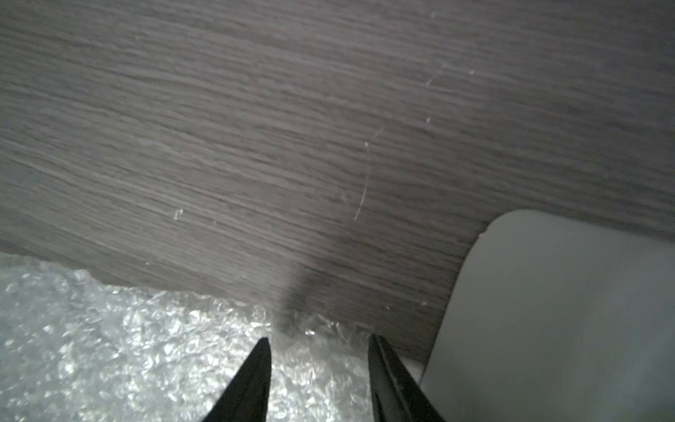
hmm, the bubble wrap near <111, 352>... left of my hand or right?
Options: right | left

left

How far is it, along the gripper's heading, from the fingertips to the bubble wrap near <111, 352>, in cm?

1.4 centimeters

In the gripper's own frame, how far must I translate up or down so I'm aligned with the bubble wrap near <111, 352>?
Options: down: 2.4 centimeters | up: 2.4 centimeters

down: 2.4 centimeters

